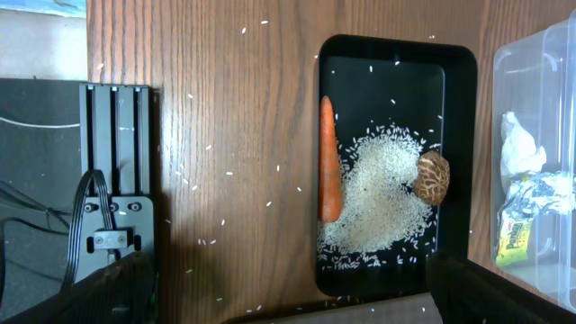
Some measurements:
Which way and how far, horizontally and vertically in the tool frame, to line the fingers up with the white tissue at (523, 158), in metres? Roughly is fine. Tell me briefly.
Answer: Shift 0.29 metres to the right and 0.08 metres down.
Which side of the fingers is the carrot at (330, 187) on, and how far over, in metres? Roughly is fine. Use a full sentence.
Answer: With respect to the gripper tips, the lateral displacement of the carrot at (330, 187) is 0.04 metres to the right.
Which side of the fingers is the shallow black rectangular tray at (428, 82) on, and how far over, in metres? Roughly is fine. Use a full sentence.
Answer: With respect to the gripper tips, the lateral displacement of the shallow black rectangular tray at (428, 82) is 0.17 metres to the right.
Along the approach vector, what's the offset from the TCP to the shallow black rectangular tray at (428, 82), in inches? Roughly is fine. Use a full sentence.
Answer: The along-axis distance from the fingertips to the shallow black rectangular tray at (428, 82) works out to 11 inches.
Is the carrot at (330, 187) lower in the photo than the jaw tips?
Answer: No.
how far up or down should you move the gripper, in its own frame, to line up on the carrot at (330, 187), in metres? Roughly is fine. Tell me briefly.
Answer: Go 0.09 metres down.
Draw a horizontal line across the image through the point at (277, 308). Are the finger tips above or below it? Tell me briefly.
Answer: In the image, the finger tips are above the point at (277, 308).
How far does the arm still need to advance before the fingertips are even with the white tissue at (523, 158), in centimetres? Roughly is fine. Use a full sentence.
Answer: Measured along the approach axis, the fingertips are short of the white tissue at (523, 158) by 26 centimetres.
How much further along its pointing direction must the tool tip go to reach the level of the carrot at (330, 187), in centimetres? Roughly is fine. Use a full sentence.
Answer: For the fingertips to be even with the carrot at (330, 187), the arm must advance 20 centimetres.
